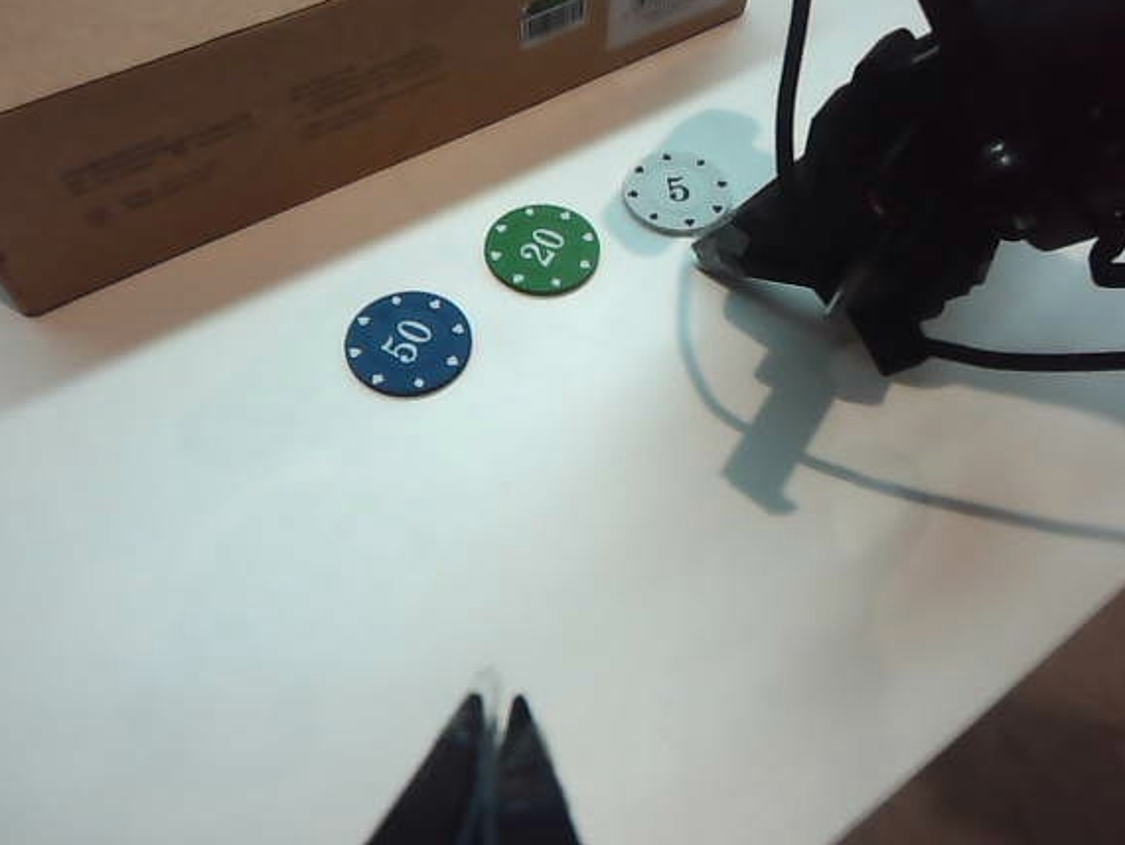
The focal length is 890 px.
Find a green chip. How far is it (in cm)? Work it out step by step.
Location: (543, 247)
Endpoints: (486, 250), (599, 250)
Span in the image = 599 - 486 = 113 px
Physical span ≈ 3.8 cm
Depth = focal length * physical span / span in the image = 890 * 3.8 / 113 = 29.9 cm
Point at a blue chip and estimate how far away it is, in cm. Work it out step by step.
Location: (407, 346)
Endpoints: (346, 343), (470, 343)
Span in the image = 470 - 346 = 124 px
Physical span ≈ 3.8 cm
Depth = focal length * physical span / span in the image = 890 * 3.8 / 124 = 27.3 cm
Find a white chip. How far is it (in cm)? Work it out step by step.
Location: (677, 194)
Endpoints: (624, 192), (729, 192)
Span in the image = 729 - 624 = 105 px
Physical span ≈ 3.7 cm
Depth = focal length * physical span / span in the image = 890 * 3.7 / 105 = 31.4 cm
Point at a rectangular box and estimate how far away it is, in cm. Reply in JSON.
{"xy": [152, 89], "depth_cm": 25.0}
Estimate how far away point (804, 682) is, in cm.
22.4
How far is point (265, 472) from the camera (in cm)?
25.0
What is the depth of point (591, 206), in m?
0.31
